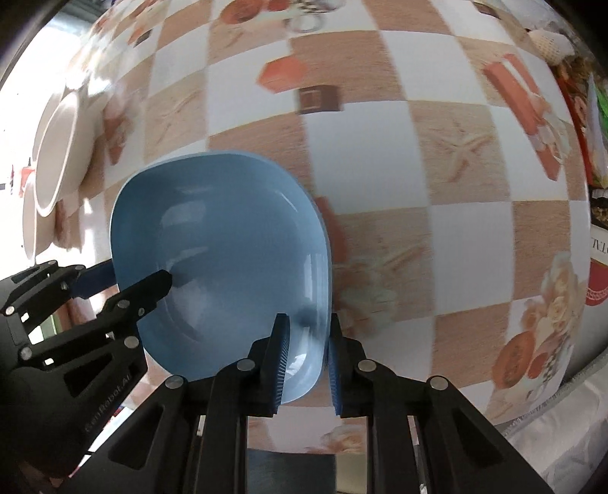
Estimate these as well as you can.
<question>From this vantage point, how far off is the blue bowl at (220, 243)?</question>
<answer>The blue bowl at (220, 243) has a depth from the camera of 14.0 centimetres.</answer>
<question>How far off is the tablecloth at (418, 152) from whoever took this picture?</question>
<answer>In this image, the depth of the tablecloth at (418, 152) is roughly 13.7 centimetres.</answer>
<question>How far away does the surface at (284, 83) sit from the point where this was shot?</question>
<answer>The surface at (284, 83) lies at roughly 14.8 centimetres from the camera.</answer>
